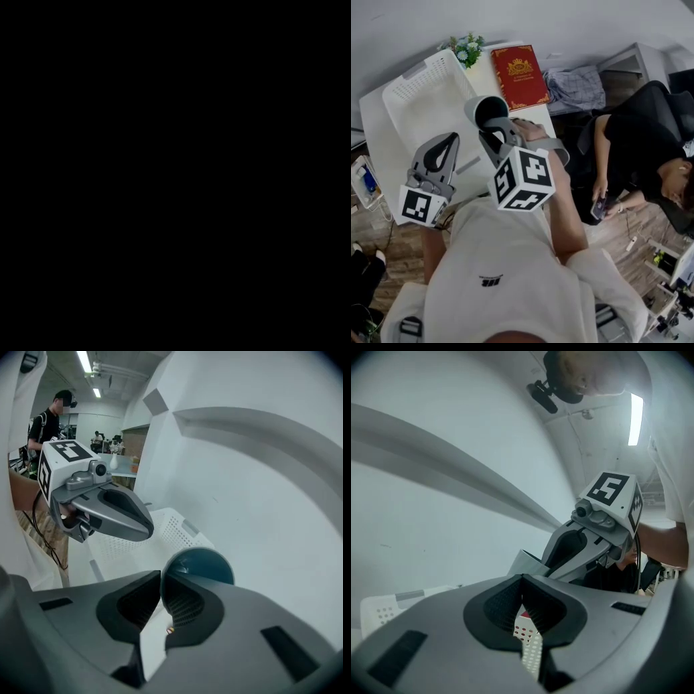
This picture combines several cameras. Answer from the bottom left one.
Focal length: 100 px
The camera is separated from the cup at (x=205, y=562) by 0.128 metres.
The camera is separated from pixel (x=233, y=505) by 0.480 metres.
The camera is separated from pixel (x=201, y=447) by 0.588 metres.
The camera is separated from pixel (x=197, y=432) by 0.586 metres.
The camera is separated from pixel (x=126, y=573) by 0.365 metres.
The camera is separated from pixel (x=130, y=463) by 1.550 metres.
